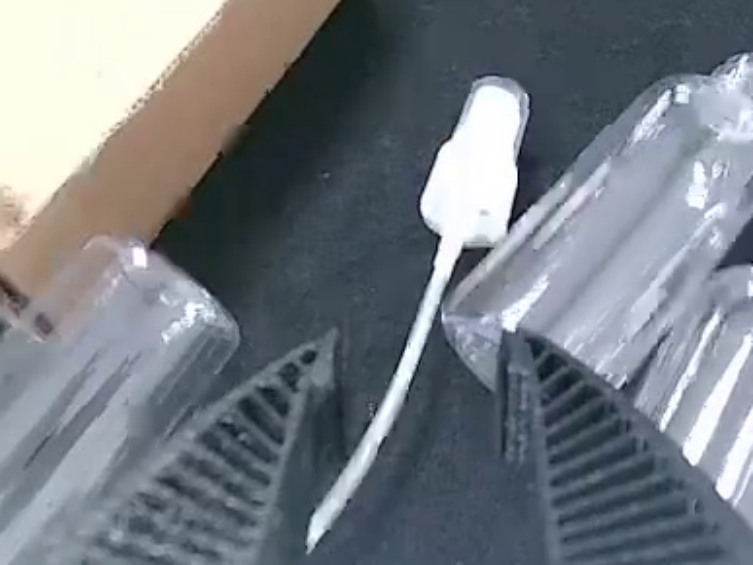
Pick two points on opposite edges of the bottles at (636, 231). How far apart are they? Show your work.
Real size ≈ 4.1 cm
Edge pixels: (569, 169), (699, 289)
Size in the image = √((699 − 569)² + (289 − 169)²) = 177 px
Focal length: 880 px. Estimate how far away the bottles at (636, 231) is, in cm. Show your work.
Distance = focal length × real size ÷ size in the image = 880 × 4.1 ÷ 177 = 20.4 cm
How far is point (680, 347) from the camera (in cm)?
19.0
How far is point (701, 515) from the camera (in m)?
0.095
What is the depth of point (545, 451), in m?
0.105
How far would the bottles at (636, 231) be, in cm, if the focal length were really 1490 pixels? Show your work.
Distance = focal length × real size ÷ size in the image = 1490 × 4.1 ÷ 177 = 34.5 cm
